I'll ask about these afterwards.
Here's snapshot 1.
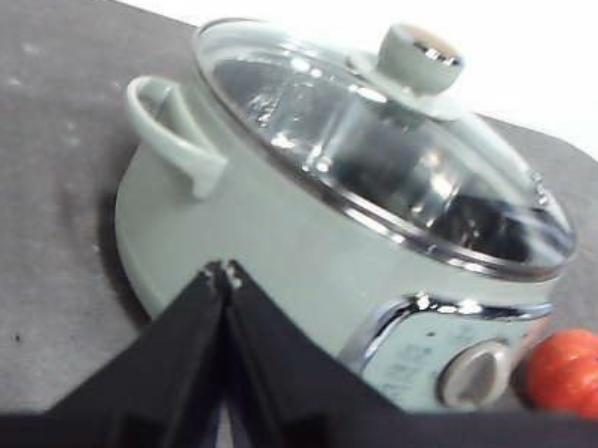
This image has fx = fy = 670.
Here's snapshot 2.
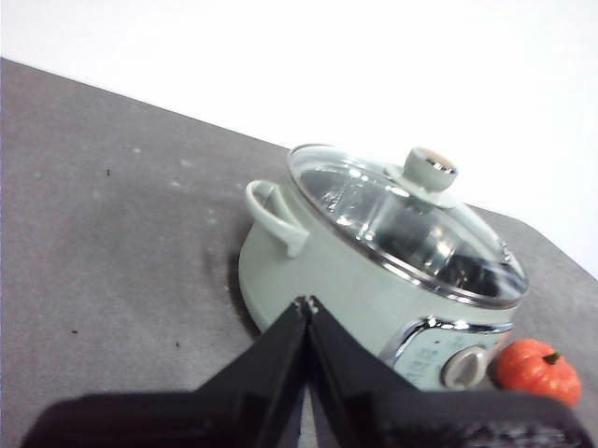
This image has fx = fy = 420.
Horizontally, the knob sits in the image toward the right.
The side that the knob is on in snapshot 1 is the right.
